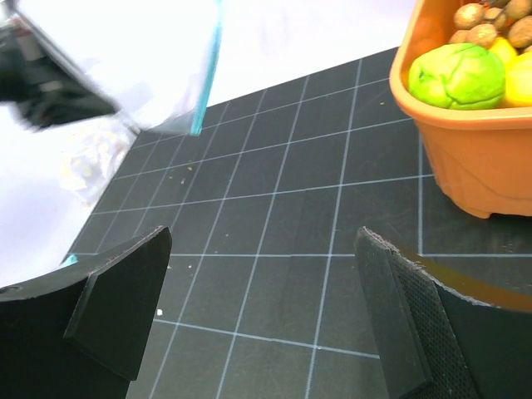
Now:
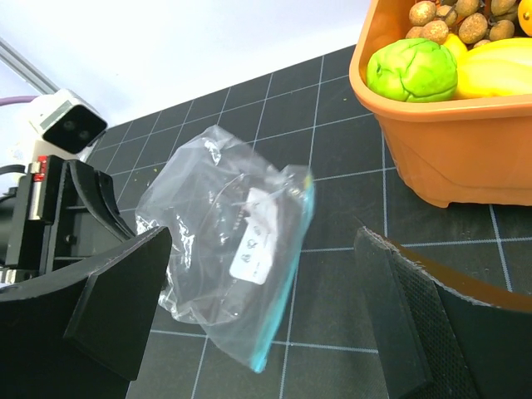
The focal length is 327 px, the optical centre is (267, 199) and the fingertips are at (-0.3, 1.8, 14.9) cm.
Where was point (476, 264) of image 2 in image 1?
[518, 279]
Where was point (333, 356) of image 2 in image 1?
[362, 363]
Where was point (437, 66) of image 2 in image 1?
[485, 72]
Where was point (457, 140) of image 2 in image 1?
[502, 150]
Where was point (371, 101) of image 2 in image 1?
[410, 106]
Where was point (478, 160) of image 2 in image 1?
[524, 171]
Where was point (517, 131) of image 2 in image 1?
out of view
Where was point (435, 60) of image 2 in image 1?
[483, 66]
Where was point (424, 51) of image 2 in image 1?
[471, 57]
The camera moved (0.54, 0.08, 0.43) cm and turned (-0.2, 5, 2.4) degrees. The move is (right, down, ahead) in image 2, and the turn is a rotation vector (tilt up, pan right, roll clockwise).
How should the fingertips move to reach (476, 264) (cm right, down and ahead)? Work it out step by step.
Match in image 1: (518, 279)
Lens distortion: small
Without the rotation = (518, 279) rotated by (0.2, -5, -2.4) degrees = (478, 264)
Parallax in x = 478 - 476 = 2 px, too small to triangulate
Estimated depth ≈ 30.6 cm
Right of the camera ≈ 19.9 cm
Down from the camera ≈ 6.2 cm
Offset = (right, down, depth) - fingertips = (19.9, 6.2, 30.6) - (-0.3, 1.8, 14.9) = (20.2, 4.4, 15.7) cm
Between the fingers? no
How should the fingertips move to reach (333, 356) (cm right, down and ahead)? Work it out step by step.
Match in image 1: (362, 363)
Lens distortion: small
Without the rotation = (362, 363) rotated by (0.2, -5, -2.4) degrees = (338, 355)
Parallax in x = 338 - 333 = 5 px, too small to triangulate
Estimated depth ≈ 32.0 cm
Right of the camera ≈ 6.6 cm
Down from the camera ≈ 15.5 cm
Offset = (right, down, depth) - fingertips = (6.6, 15.5, 32.0) - (-0.3, 1.8, 14.9) = (6.9, 13.7, 17.1) cm
Between the fingers? no
